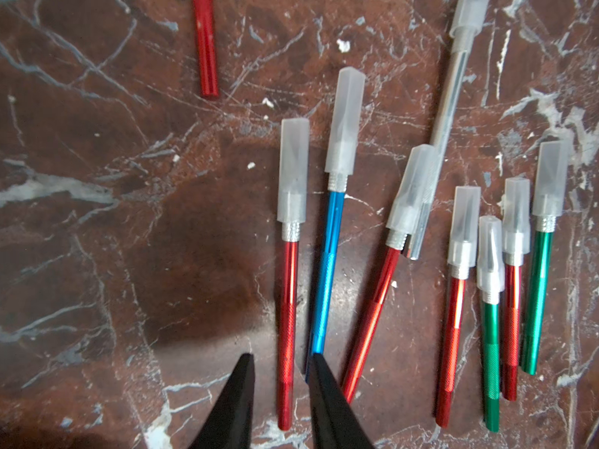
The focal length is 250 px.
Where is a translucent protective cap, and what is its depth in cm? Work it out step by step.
Pixel: (296, 127)
Opposite edges: (279, 169), (307, 171)
Span in pixels = sqrt((307 - 279)^2 + (171 - 169)^2) = 28 px
Physical span ≈ 1.2 cm
Depth = focal length * physical span / span in pixels = 250 * 1.2 / 28 = 10.7 cm
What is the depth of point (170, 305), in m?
0.112
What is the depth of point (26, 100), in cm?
8.8
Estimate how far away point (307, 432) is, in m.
0.141
